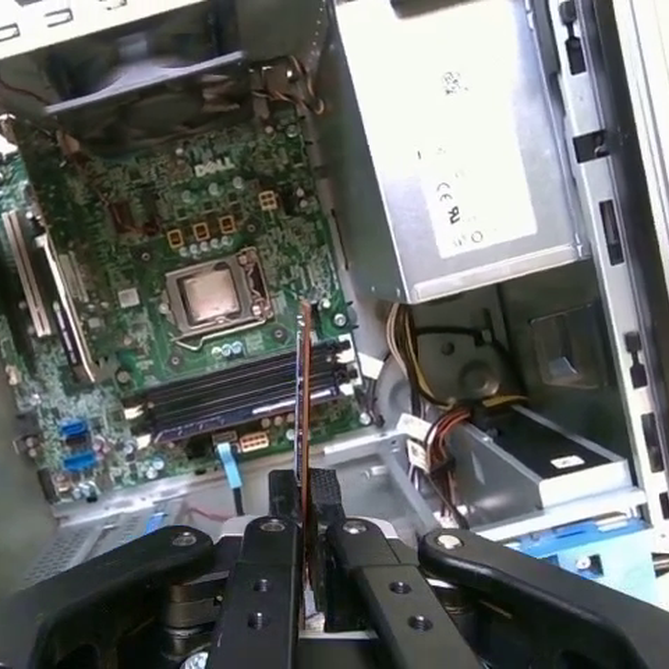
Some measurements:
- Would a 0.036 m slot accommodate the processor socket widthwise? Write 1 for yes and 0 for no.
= 0
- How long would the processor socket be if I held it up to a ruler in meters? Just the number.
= 0.068
